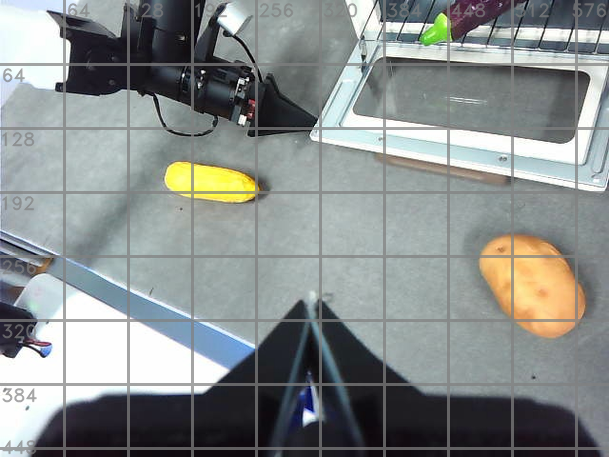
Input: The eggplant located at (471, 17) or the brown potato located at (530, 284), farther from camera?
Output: It would be the eggplant.
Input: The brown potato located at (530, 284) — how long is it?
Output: 89 mm or so.
